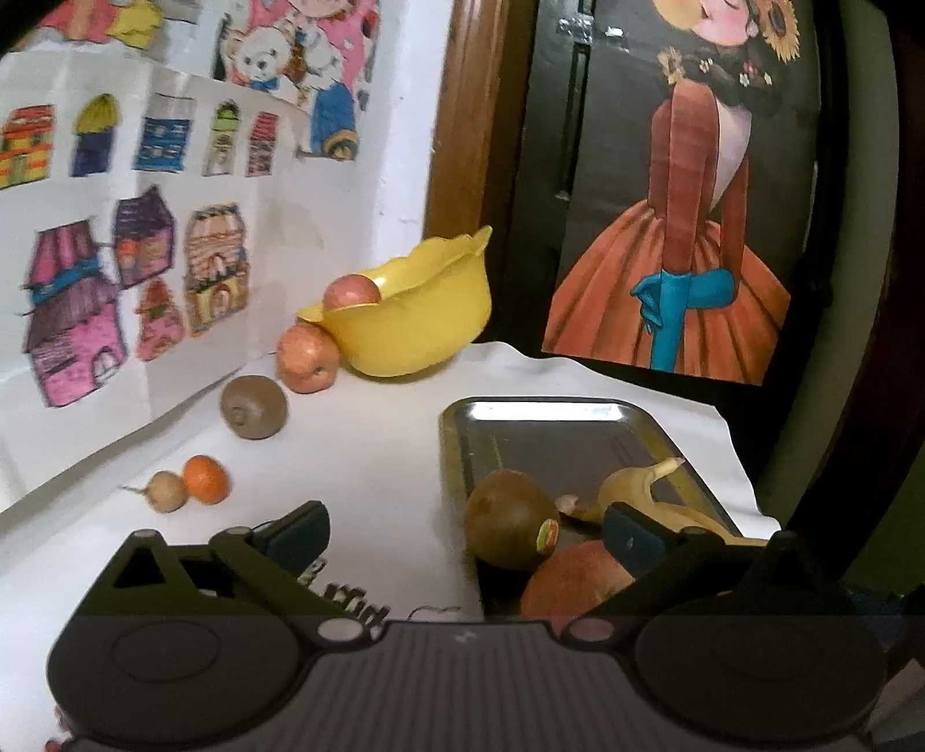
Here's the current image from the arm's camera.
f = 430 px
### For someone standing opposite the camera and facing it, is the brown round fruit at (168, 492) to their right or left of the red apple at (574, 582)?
Right.

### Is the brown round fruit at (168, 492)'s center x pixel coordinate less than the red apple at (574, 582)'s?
Yes.

